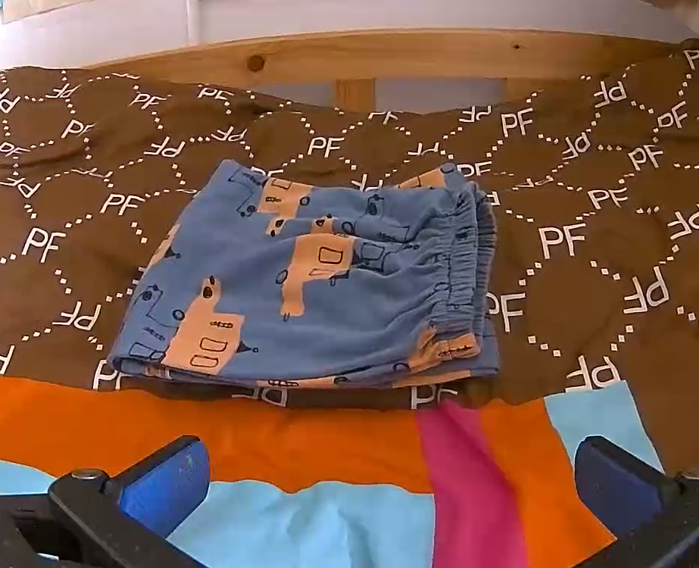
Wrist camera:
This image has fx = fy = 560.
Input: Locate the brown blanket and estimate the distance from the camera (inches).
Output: (7, 238), 15.0 inches
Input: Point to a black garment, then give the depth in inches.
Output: This image doesn't seem to have a black garment in it.
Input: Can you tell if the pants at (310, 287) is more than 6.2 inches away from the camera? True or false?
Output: true
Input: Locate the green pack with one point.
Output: I don't see a green pack.
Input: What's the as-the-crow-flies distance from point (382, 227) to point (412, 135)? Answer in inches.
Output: Around 9.1 inches, point to point.
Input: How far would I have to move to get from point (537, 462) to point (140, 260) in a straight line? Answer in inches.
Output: Roughly 12.1 inches in a straight line.
